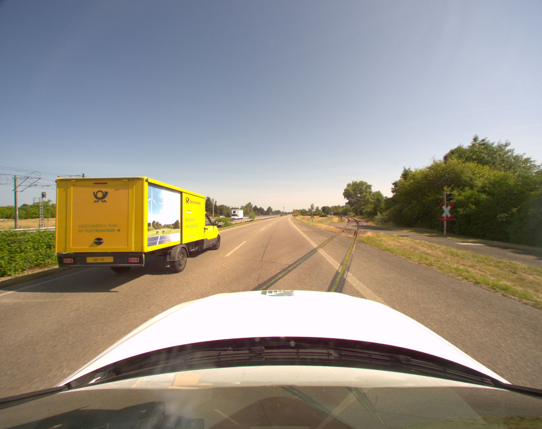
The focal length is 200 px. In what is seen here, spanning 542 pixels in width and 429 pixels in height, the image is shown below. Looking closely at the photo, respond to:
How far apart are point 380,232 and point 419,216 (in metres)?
7.40

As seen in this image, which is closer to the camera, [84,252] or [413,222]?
[84,252]

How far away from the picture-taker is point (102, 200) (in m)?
3.05

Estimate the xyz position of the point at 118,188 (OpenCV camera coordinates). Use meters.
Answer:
(-2.63, -0.42, 3.41)

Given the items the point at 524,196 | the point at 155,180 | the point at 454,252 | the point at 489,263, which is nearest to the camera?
the point at 155,180

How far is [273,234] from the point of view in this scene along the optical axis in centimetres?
1463

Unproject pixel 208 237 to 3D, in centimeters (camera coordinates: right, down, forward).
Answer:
(-252, 88, 770)

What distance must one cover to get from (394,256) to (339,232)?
8530 millimetres

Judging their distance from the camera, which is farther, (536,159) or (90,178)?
(536,159)

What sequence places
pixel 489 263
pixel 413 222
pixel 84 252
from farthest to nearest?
1. pixel 413 222
2. pixel 489 263
3. pixel 84 252

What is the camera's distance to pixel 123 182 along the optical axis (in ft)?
11.6

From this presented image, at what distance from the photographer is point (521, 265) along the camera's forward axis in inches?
229

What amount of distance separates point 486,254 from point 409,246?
2.34m

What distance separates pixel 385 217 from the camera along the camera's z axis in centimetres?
3561

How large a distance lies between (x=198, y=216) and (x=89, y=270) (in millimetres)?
4237

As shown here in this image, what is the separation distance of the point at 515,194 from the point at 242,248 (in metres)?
16.4

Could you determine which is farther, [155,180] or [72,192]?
[155,180]

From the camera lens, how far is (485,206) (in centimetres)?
1247

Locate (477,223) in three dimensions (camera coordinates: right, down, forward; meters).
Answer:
(13.04, 0.67, 13.05)

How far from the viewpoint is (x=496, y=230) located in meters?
12.3

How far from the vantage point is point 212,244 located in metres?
8.24

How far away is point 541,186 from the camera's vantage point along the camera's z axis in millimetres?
9801

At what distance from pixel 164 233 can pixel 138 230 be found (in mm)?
770
